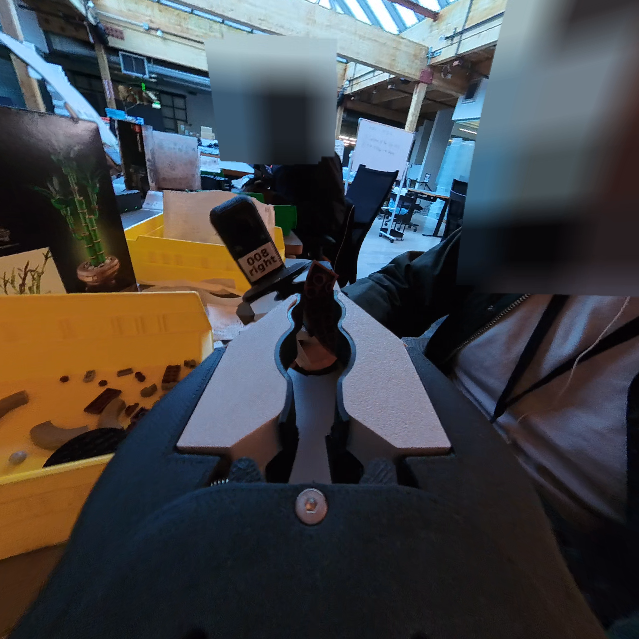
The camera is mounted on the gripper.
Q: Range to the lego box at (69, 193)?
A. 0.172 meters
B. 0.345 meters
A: B. 0.345 meters
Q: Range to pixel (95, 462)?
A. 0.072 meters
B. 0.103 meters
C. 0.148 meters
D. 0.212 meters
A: C. 0.148 meters
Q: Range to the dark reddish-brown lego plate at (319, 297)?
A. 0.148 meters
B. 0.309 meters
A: A. 0.148 meters
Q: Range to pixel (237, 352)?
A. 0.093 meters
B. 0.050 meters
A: A. 0.093 meters
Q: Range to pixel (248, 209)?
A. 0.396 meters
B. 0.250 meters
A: B. 0.250 meters
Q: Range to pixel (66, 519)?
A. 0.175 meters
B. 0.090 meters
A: A. 0.175 meters
